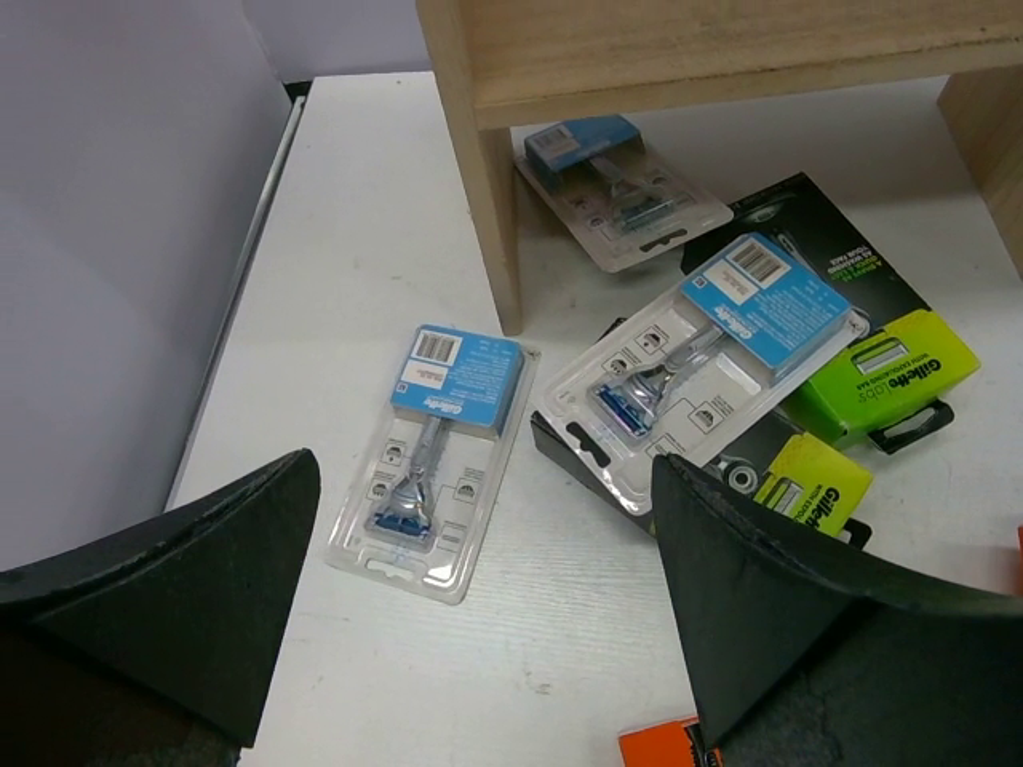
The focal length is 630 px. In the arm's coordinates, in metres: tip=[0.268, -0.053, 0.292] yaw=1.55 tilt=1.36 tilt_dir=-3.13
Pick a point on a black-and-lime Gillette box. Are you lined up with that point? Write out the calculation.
Black-and-lime Gillette box: at (879, 390)
Going straight down, the gripper lands at: (557, 621)
Offset right in the image ≈ 0.204 m
Offset up in the image ≈ 0.125 m
Image right, in the arm's axes = (cos(yaw), sin(yaw)) = (cos(1.55), sin(1.55)) = (0.021, 1.000)
Image up, in the arm's axes = (-sin(yaw), cos(yaw)) = (-1.000, 0.021)
Move = offset right × image right + offset up × image up = 0.204 × (0.021, 1.000) + 0.125 × (-1.000, 0.021) = (-0.121, 0.207) m
Target = tip + move = (0.268, -0.053) + (-0.121, 0.207) = (0.147, 0.154) m
Distance to move = √((-0.121)² + 0.207²) = 0.240 m
Lined up (within 0.02 m)? 0.240 ≥ 0.02, so no
